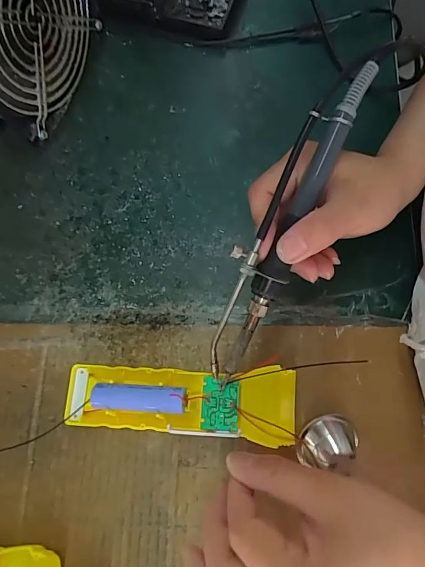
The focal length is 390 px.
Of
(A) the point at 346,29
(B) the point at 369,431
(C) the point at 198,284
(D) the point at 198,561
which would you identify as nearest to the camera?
(D) the point at 198,561

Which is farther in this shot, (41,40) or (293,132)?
(293,132)

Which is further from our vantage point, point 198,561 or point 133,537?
point 133,537

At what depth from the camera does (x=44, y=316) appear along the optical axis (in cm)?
31.8

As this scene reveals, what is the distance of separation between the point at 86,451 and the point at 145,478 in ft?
0.155

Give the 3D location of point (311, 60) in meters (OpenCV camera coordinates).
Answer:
(0.090, -0.202, 0.350)

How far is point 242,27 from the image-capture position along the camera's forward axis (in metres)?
0.357

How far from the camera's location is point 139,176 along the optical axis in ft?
1.120

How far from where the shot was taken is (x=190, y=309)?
315 millimetres

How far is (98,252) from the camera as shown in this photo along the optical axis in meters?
0.331

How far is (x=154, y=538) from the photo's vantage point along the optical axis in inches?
10.78

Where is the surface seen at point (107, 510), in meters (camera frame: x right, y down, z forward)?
(-0.073, 0.159, 0.282)

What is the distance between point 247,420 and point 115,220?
19.2 cm

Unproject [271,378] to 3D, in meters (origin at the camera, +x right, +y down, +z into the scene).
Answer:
(0.040, 0.065, 0.266)

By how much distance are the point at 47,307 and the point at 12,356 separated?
4.4 cm

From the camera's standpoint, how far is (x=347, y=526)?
0.182m

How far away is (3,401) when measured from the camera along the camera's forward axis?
301 millimetres

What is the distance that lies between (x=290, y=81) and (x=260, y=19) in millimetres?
72

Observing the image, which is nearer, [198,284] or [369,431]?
[369,431]

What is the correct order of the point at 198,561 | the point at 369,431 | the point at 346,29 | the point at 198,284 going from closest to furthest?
1. the point at 198,561
2. the point at 369,431
3. the point at 198,284
4. the point at 346,29

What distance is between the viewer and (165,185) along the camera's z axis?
0.339m

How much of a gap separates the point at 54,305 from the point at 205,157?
0.174 meters

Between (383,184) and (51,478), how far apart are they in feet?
0.988
